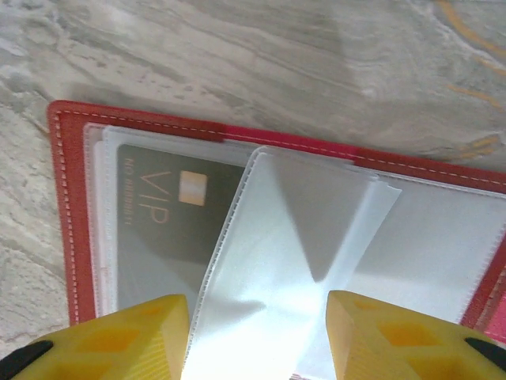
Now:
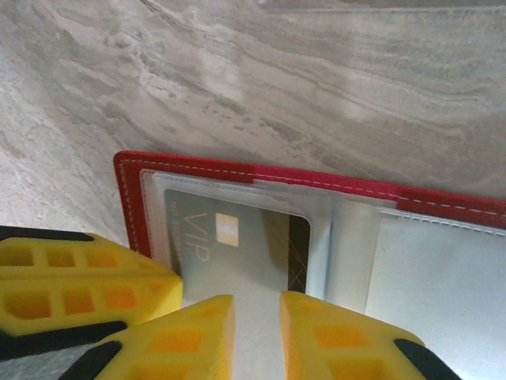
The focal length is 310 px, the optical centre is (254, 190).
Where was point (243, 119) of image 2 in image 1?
[184, 88]
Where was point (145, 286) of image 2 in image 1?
moved
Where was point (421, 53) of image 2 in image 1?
[341, 27]
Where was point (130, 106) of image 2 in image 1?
[45, 78]
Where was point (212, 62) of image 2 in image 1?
[148, 30]
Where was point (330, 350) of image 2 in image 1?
on the gripper
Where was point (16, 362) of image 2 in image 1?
out of view
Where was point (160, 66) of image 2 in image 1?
[85, 32]
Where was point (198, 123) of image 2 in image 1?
[134, 94]
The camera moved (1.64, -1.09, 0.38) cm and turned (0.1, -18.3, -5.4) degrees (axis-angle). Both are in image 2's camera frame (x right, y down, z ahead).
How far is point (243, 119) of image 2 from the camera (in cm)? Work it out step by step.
Same point in image 1: (184, 88)
Lens distortion: small
Without the rotation = (184, 88) rotated by (-0.1, 18.3, 5.4) degrees = (294, 89)
Disparity in x = 294 - 243 = 51 px
Pixels from centre = 294 - 254 = 40 px
Depth = (focal length * move right - pixels from centre * move ahead) / disparity = (310 * 1.64 - 40 * 0.38) / 51 = (508.4 - 15.2) / 51 = 493.2 / 51 = 9.7 cm
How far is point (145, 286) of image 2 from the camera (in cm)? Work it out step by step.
Same point in image 1: it moved, so can't triangulate
Depth: about 10.4 cm
